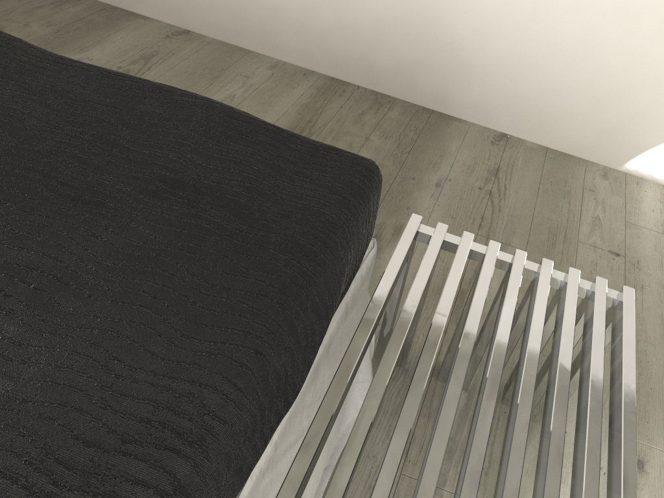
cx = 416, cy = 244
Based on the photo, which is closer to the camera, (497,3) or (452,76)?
(497,3)

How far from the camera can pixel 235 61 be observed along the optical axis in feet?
9.59

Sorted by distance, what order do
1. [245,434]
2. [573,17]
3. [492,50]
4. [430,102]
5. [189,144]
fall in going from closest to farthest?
1. [245,434]
2. [189,144]
3. [573,17]
4. [492,50]
5. [430,102]

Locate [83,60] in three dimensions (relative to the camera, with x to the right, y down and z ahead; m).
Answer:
(-1.56, -0.86, 2.66)

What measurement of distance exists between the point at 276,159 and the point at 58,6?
2671mm

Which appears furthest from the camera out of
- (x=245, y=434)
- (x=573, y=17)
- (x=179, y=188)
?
(x=573, y=17)

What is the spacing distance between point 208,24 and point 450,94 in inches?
53.2

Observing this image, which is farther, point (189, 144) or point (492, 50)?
point (492, 50)

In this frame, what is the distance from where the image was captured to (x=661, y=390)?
191cm

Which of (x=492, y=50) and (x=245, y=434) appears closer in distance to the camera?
(x=245, y=434)

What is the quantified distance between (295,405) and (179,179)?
1.53ft

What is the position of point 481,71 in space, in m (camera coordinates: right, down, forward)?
(0.31, -0.85, 2.76)

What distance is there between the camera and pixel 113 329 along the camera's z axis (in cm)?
79

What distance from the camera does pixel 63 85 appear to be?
1.17 m

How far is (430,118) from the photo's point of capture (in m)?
2.89

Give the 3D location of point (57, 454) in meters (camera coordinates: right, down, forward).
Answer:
(-0.42, 0.24, 0.65)

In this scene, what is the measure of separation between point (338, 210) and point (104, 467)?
56cm

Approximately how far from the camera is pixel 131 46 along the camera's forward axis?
2.83 m

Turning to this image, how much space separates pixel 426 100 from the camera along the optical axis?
9.63 ft

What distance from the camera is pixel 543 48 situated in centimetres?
261

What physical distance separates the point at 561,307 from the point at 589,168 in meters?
1.67

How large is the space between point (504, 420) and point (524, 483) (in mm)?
192

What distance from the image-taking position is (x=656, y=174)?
9.33 ft
